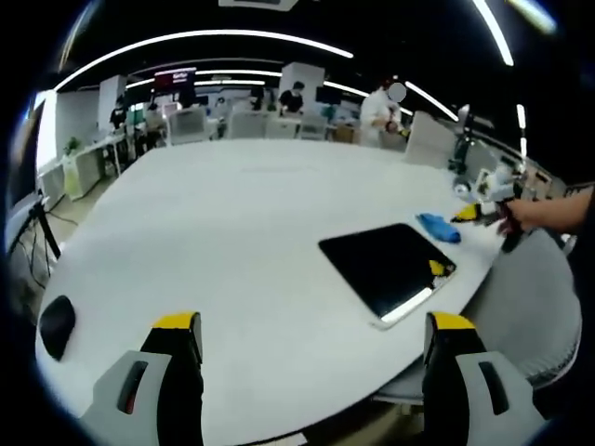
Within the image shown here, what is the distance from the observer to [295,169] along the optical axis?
2.058 ft

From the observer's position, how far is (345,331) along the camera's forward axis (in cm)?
18.7

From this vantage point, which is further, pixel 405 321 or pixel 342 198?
pixel 342 198

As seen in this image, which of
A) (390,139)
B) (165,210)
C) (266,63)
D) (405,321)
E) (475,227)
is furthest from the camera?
(266,63)

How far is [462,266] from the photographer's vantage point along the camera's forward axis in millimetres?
301

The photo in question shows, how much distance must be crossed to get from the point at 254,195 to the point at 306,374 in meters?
0.369

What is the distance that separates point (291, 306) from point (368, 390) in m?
0.126

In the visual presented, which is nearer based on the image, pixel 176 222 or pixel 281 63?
pixel 176 222

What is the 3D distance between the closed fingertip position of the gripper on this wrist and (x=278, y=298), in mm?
101

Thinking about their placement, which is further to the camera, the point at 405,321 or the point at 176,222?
the point at 176,222

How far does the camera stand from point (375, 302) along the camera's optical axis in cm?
21.9

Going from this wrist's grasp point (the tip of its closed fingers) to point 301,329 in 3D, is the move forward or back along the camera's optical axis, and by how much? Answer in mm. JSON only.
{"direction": "forward", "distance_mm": 61}

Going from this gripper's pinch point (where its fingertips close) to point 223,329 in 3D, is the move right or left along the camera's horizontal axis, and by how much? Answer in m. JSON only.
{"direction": "left", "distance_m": 0.082}

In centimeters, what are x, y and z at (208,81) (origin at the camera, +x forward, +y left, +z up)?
(299.9, 211.2, 312.0)

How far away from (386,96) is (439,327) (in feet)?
6.477

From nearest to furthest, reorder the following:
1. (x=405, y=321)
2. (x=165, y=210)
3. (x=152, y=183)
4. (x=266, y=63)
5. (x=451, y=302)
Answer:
(x=405, y=321)
(x=451, y=302)
(x=165, y=210)
(x=152, y=183)
(x=266, y=63)

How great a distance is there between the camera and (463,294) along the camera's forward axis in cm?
23.8

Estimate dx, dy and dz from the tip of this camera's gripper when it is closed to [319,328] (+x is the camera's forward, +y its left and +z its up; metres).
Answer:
(0.064, -0.016, -0.057)

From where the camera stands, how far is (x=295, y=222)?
0.356 metres

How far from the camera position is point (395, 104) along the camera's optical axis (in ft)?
4.777

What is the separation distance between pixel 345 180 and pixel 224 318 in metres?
0.522

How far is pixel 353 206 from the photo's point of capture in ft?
1.460

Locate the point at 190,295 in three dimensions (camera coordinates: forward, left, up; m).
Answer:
(0.193, 0.138, -0.081)

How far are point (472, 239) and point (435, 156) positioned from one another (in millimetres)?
1195

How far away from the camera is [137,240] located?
246 millimetres

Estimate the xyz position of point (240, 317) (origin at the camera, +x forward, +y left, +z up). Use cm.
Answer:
(18.5, 7.0, -9.6)

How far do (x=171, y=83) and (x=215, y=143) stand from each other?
2.296 metres
